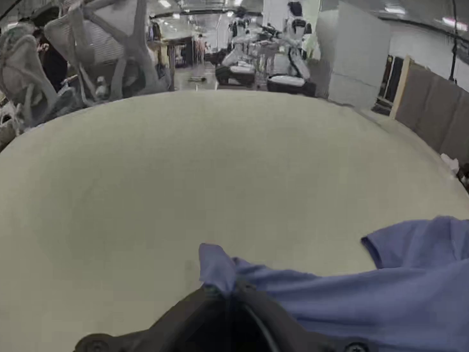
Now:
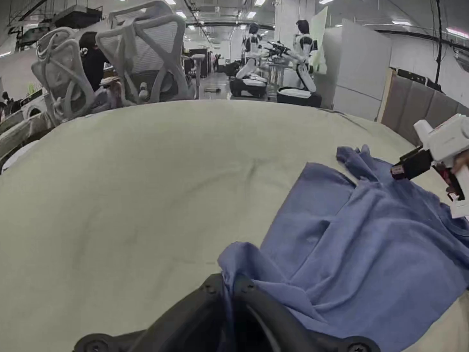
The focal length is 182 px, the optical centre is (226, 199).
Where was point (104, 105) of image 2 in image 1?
[68, 107]
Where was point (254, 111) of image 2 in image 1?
[237, 106]
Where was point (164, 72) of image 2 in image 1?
[125, 60]
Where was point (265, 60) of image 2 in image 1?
[254, 46]
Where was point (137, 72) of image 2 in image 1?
[96, 64]
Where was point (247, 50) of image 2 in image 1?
[233, 35]
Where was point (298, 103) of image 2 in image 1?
[291, 91]
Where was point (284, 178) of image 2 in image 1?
hidden
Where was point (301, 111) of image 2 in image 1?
[304, 104]
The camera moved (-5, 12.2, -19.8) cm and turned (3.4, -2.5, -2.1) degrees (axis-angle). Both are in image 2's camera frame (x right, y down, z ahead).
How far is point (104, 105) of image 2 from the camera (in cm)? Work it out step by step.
Same point in image 1: (68, 107)
Lens distortion: too large to triangulate
Depth by eye ≈ 109.6 cm
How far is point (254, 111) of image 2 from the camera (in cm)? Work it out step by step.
Same point in image 1: (237, 106)
Lens distortion: too large to triangulate
Depth by eye ≈ 60.8 cm
